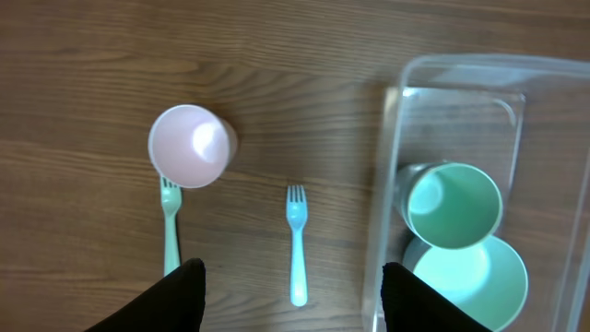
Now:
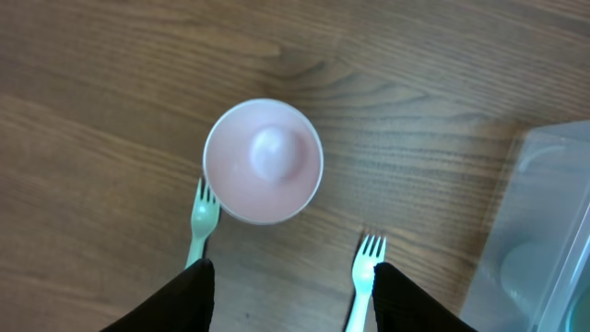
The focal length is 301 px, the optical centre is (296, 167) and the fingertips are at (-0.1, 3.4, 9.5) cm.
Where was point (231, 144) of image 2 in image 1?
[171, 141]
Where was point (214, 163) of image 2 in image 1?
[161, 158]
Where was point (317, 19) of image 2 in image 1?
[220, 37]
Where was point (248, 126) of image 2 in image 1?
[178, 127]
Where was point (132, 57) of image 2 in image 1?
[90, 92]
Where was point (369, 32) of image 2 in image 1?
[260, 39]
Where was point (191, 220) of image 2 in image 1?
[162, 204]
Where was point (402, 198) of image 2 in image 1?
[310, 155]
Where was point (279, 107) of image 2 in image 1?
[193, 109]
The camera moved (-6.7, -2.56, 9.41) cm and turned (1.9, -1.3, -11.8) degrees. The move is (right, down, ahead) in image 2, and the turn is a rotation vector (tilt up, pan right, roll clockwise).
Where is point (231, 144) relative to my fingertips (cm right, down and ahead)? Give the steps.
Same point in image 1: (171, 141)
Lens distortion: small
With the camera's turn undone = (171, 141) rotated by (-1.9, 1.3, 11.8) degrees = (186, 127)
Disparity in x = 186 - 231 = -45 px
Pixels from centre = 186 - 296 = -110 px
Depth = (focal length · move right - pixels from centre · move ahead) / disparity = (301 · (-6.7) - (-110) · 9.41) / (-45) = (-2016.7 - (-1035.1)) / (-45) = -981.6 / (-45) = 21.8 cm
Right of the camera = (x - centre x) · depth / focal length = (231 - 296) · 21.8 / 301 = -4.7 cm
Down from the camera = (y - centre y) · depth / focal length = (144 - 167) · 21.8 / 301 = -1.7 cm
Offset = (right, down, depth) - fingertips = (-4.7, -1.7, 21.8) - (-0.1, 3.4, 9.5) = (-4.6, -5.1, 12.3) cm
Is that point where the fingertips would close? no
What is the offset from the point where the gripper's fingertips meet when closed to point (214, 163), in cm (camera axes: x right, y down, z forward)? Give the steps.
Same point in image 1: (161, 158)
Lens distortion: small
With the camera's turn undone = (161, 158) rotated by (-1.9, 1.3, 11.8) degrees = (173, 142)
Disparity in x = 173 - 214 = -41 px
Pixels from centre = 173 - 296 = -123 px
Depth = (focal length · move right - pixels from centre · move ahead) / disparity = (301 · (-6.7) - (-123) · 9.41) / (-41) = (-2016.7 - (-1157.43)) / (-41) = -859.27 / (-41) = 21.0 cm
Right of the camera = (x - centre x) · depth / focal length = (214 - 296) · 21.0 / 301 = -5.7 cm
Down from the camera = (y - centre y) · depth / focal length = (163 - 167) · 21.0 / 301 = -0.3 cm
Offset = (right, down, depth) - fingertips = (-5.7, -0.3, 21.0) - (-0.1, 3.4, 9.5) = (-5.6, -3.7, 11.5) cm
Is that point where the fingertips would close? no
